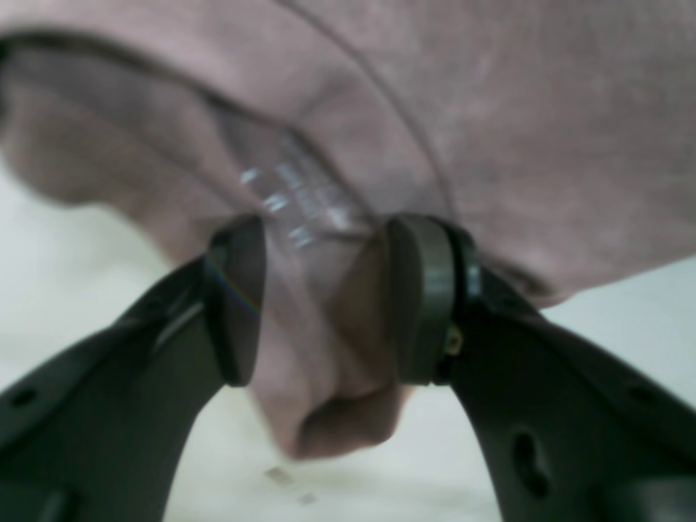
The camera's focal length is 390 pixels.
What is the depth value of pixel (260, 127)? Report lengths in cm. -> 10.4 cm
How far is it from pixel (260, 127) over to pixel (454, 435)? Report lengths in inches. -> 5.5 in
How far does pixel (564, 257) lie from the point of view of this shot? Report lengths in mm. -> 118 mm
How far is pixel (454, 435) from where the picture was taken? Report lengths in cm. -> 16.3 cm
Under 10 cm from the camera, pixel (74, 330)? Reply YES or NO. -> NO
